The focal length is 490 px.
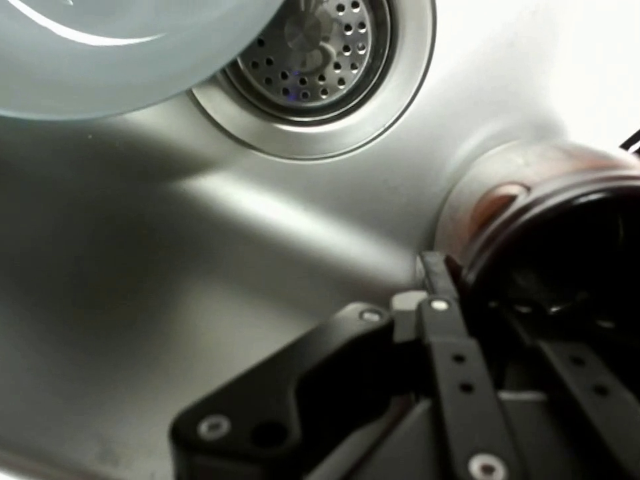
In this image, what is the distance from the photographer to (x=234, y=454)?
0.271 feet

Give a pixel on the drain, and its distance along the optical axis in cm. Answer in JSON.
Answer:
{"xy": [311, 53], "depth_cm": 22.7}

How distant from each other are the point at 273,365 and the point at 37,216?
195 mm

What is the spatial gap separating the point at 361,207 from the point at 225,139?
7.3 centimetres

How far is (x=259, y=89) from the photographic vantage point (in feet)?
0.763

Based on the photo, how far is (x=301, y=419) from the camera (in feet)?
0.312

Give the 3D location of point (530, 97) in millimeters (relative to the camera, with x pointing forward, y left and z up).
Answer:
(225, -99, 67)

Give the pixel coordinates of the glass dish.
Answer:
[91,74]

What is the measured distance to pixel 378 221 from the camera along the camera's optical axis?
0.244 m

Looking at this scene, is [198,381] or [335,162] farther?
[198,381]

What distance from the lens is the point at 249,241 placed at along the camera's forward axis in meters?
0.249

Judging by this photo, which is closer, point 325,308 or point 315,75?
point 315,75

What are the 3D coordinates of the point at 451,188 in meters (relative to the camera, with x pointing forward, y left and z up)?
(0.238, -0.065, 0.026)

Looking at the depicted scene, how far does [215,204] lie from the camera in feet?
0.803

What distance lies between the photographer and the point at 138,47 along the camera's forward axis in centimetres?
21.9

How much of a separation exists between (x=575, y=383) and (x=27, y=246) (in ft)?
0.823

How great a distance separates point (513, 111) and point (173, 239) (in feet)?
0.578

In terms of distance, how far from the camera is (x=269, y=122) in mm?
236

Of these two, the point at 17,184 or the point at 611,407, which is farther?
the point at 17,184
